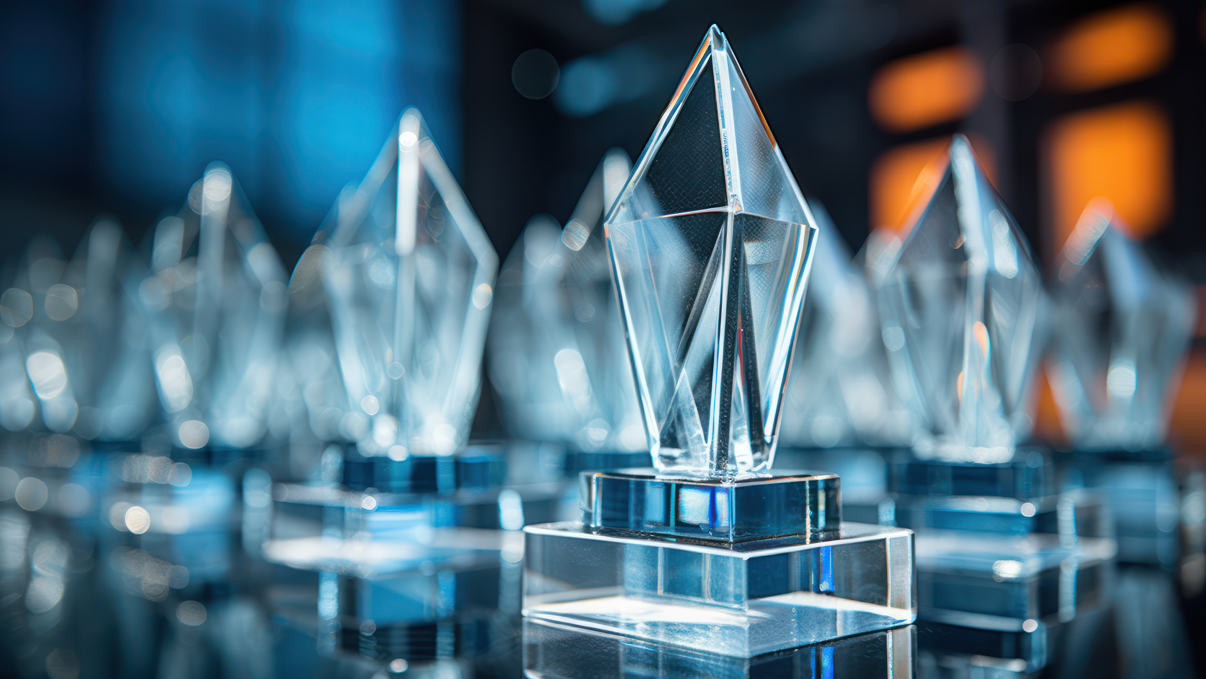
**Question:** How long is the glass pedestal block @ (x=719, y=586) in reality (mm)?
**Answer:** 150

**Question:** distance camera the glass pedestal block @ (x=719, y=586)
(Unit: mm)
**Answer:** 477

